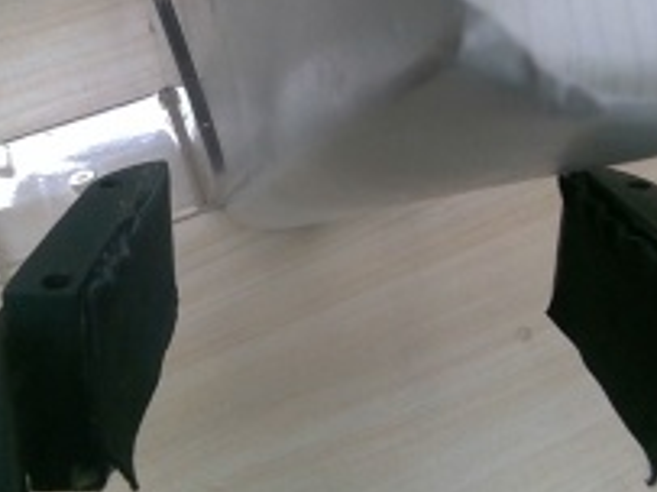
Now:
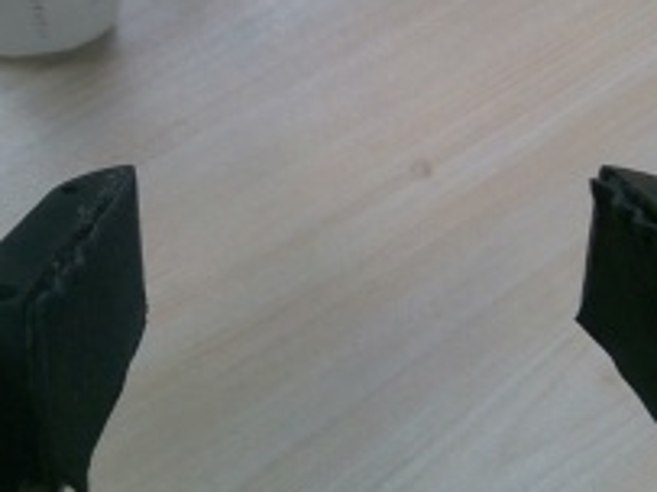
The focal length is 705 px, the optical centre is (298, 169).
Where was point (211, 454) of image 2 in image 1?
out of view
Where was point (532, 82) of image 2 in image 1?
hidden
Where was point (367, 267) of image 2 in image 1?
[472, 399]
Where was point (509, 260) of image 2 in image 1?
[579, 411]
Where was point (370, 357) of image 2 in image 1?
[464, 465]
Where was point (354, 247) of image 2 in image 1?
[465, 384]
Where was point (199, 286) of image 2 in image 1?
[354, 395]
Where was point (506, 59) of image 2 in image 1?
hidden
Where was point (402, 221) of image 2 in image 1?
[503, 370]
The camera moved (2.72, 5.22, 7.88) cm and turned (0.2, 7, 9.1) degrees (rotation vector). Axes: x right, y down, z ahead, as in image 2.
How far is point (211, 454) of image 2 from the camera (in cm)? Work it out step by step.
Same point in image 1: out of view, so can't triangulate
Estimated depth ≈ 17.4 cm
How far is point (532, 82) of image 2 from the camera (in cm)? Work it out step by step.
Same point in image 1: hidden, so can't triangulate
Estimated depth ≈ 21.1 cm
